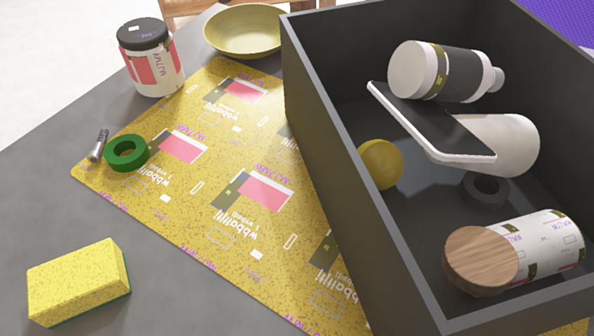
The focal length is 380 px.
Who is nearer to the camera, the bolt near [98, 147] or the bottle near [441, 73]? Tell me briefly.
The bottle, by the look of it.
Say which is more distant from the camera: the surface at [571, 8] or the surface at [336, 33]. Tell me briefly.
That would be the surface at [571, 8].
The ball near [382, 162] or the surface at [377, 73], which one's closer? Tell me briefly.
The ball near [382, 162], by the look of it.
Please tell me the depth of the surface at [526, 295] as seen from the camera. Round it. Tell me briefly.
Estimated at 10 in.
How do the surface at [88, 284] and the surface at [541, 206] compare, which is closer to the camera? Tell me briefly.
Looks like the surface at [88, 284].
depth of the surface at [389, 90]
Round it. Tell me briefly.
Its depth is about 17 in.
